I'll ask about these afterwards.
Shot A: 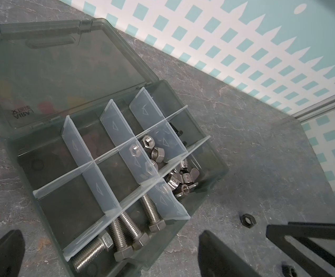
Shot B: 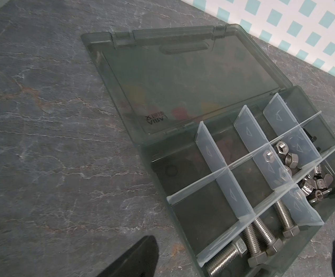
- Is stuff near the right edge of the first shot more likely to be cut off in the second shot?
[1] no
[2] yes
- 2
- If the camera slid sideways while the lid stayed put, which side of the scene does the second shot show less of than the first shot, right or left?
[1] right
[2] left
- 1
